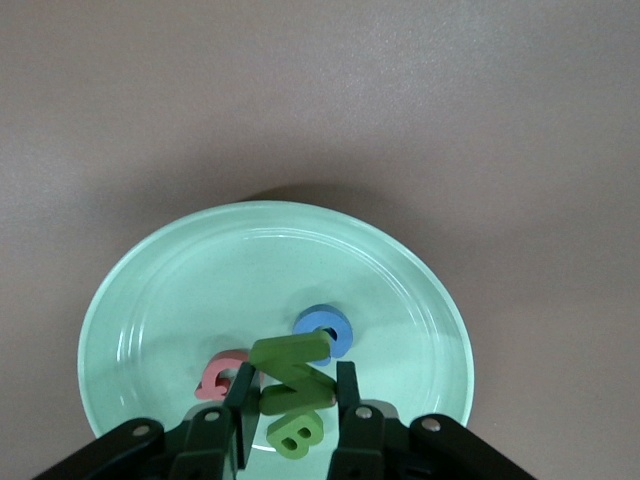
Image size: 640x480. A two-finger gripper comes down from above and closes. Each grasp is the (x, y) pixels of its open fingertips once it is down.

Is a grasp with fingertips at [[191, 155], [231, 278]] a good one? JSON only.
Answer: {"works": true}

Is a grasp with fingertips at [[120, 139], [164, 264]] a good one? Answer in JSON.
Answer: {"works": false, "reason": "slips"}

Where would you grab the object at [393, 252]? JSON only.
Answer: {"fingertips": [[250, 162], [270, 257]]}

